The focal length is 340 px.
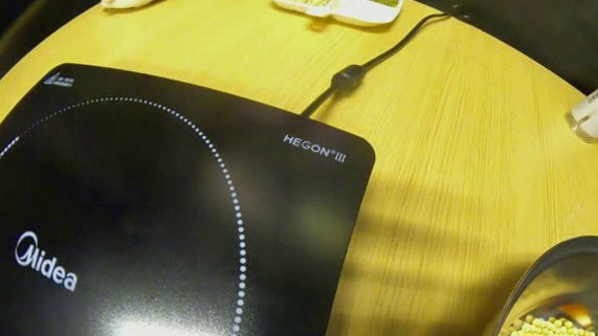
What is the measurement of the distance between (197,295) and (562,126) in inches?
18.08

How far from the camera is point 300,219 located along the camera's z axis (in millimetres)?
153

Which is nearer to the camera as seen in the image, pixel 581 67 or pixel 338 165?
pixel 338 165

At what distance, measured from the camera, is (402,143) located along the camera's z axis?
0.265 m

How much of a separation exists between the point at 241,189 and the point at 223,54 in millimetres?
205

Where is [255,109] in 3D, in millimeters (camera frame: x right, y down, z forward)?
(-27, -38, 191)

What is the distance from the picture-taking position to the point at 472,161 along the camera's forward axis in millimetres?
268

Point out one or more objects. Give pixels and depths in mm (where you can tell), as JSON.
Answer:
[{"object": "round wooden table", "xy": [479, 152], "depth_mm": 277}, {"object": "black induction cooktop", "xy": [133, 277]}]

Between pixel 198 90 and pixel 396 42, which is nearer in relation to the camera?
pixel 198 90

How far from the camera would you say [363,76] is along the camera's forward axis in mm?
300

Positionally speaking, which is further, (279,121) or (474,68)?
(474,68)

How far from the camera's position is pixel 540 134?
1.049 ft

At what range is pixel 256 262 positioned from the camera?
13.8 cm

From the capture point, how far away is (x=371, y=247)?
0.205 m

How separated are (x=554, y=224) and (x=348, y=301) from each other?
22.1cm

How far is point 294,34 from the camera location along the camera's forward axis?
33.9 cm

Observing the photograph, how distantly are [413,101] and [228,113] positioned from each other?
0.186 meters

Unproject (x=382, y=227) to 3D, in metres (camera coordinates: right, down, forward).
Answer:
(0.056, 0.045, 0.215)
